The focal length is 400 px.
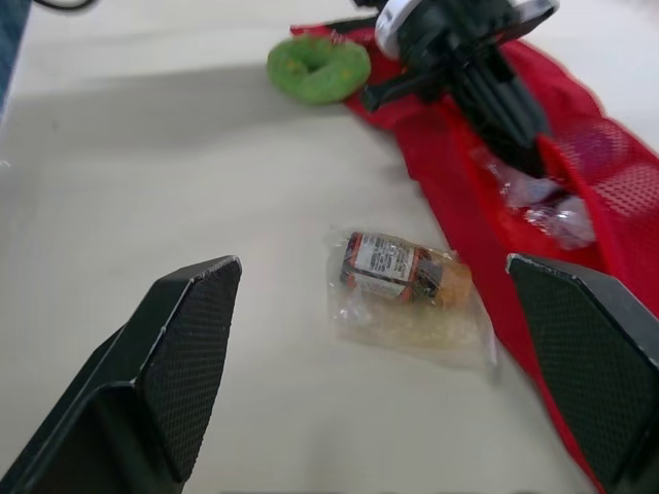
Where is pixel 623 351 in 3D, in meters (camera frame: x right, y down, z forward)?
(0.045, 0.017, 0.062)

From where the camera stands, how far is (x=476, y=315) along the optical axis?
193mm

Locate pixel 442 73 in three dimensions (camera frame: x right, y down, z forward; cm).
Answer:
(6.2, -9.5, 22.5)

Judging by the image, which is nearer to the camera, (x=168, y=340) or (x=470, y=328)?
(x=168, y=340)

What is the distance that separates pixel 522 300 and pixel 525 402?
0.105 metres

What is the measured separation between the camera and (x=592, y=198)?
8.11 inches

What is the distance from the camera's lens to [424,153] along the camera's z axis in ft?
0.816

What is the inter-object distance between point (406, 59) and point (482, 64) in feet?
0.139

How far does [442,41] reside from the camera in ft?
0.700

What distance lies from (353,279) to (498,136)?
114mm

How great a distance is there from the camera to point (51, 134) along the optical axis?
25.3cm

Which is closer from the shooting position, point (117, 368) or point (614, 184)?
point (117, 368)

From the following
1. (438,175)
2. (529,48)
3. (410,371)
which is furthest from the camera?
(529,48)

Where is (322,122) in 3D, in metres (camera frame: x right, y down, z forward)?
(-0.006, -0.082, 0.275)

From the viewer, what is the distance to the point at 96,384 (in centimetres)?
5.6

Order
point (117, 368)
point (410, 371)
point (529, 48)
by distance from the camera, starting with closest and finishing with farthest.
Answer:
point (117, 368), point (410, 371), point (529, 48)

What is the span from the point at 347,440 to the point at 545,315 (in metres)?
0.103

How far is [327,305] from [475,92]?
0.462 feet

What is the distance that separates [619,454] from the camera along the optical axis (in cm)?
6.3

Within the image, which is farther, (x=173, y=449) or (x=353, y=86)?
(x=353, y=86)

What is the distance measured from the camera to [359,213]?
0.231m

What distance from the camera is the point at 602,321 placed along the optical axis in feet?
0.218

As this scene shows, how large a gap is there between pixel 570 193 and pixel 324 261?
13.7 cm
